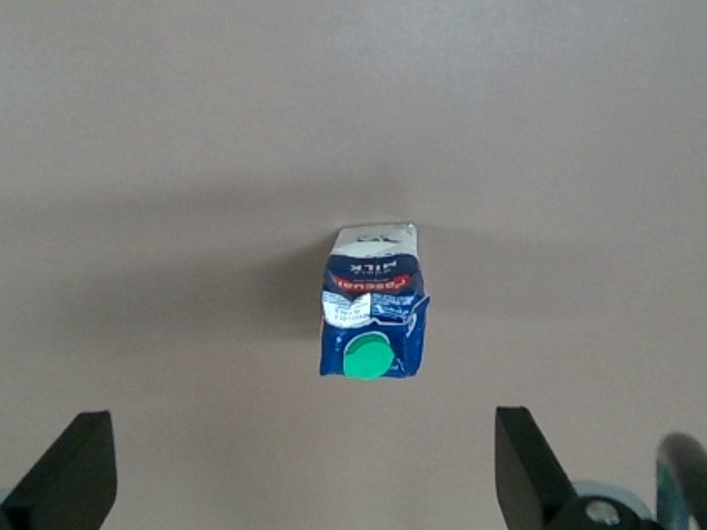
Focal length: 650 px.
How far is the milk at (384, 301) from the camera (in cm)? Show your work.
True size ≈ 7.5 cm
Opposite edges: (320, 301), (429, 301)
Apparent size = 429 - 320 = 109 px
Distance from the camera = focal length · true size / apparent size = 650 · 7.5 / 109 = 44.7 cm
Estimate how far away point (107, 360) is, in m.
0.654
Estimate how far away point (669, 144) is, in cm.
60.9
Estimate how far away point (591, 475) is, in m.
0.662
